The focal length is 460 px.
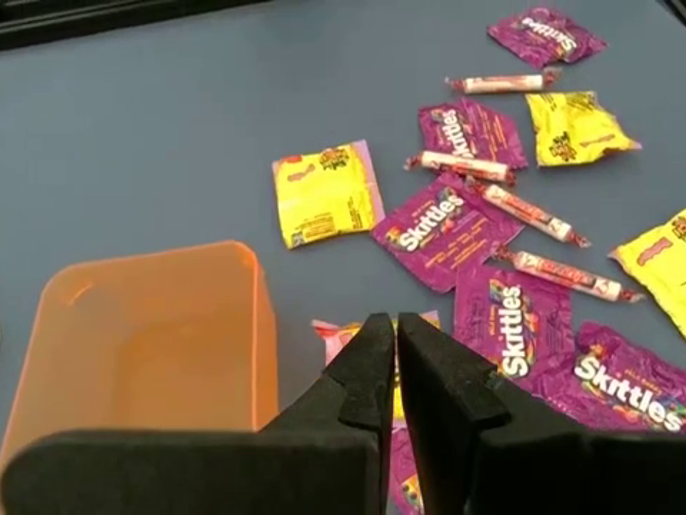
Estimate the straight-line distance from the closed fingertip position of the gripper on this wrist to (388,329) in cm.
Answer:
1.7

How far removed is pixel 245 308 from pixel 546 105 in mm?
272

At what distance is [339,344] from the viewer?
26.4 centimetres

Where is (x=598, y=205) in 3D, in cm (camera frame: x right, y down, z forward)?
(18.0, -3.7, 32.2)

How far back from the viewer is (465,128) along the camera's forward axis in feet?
1.217

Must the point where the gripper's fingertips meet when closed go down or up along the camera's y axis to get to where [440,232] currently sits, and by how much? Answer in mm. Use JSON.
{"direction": "up", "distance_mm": 38}

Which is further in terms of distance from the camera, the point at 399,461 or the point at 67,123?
the point at 67,123

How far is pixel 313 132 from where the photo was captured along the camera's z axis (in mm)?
397

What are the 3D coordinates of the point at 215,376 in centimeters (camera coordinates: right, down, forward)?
(-8.1, 7.6, 29.5)

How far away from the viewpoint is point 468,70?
1.348ft

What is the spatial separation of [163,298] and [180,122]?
0.661ft

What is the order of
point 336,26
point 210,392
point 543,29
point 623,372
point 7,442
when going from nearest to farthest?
point 7,442 < point 623,372 < point 210,392 < point 543,29 < point 336,26

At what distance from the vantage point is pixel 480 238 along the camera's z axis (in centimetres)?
31.8

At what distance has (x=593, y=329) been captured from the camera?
10.89 inches

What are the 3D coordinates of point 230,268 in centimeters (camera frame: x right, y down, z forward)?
(-6.7, 0.6, 27.7)

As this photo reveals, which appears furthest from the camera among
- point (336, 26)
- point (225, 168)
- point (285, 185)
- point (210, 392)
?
point (336, 26)

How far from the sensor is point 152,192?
0.388 meters

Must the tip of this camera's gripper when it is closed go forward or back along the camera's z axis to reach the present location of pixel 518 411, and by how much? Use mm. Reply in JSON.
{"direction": "back", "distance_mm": 47}

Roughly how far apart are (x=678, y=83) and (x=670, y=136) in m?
0.062

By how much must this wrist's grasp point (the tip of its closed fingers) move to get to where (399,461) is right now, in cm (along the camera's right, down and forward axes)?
(1.9, 9.3, 14.5)

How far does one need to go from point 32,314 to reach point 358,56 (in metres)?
0.350

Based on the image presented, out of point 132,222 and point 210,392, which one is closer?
point 210,392

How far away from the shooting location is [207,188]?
38.1cm

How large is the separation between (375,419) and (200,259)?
0.750ft

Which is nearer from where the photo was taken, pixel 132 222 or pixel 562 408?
pixel 562 408

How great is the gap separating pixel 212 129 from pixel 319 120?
0.319 ft

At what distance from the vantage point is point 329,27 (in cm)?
47.1
